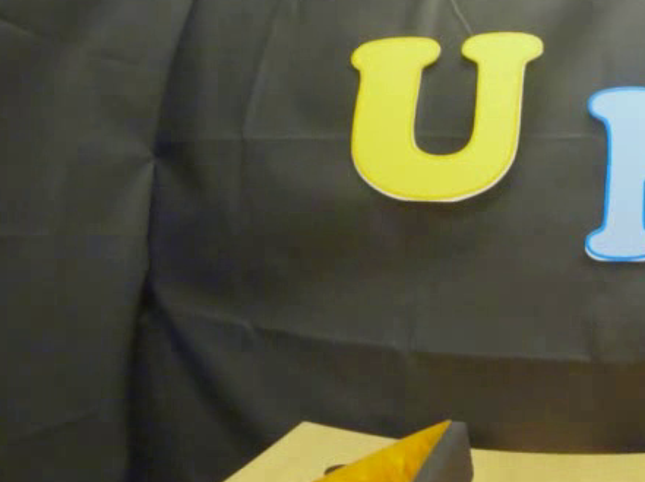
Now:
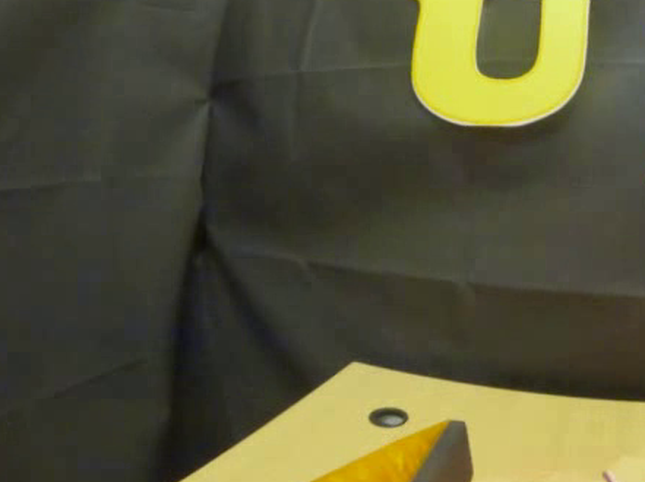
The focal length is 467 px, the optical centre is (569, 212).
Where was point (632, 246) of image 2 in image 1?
[566, 312]
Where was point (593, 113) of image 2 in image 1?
[526, 186]
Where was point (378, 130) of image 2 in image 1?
[319, 199]
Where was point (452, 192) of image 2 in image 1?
[392, 262]
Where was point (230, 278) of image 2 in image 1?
[179, 338]
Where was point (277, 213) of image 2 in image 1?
[223, 278]
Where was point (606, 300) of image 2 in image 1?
[543, 363]
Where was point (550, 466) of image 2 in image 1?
out of view
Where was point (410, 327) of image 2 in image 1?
[356, 391]
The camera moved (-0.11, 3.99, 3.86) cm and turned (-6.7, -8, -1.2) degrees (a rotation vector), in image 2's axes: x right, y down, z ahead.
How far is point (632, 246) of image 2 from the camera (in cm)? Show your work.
In image 1: (566, 312)
Lens distortion: too large to triangulate
Depth ≈ 73.3 cm
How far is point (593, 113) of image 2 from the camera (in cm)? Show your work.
In image 1: (526, 186)
Lens distortion: too large to triangulate
Depth ≈ 72.4 cm
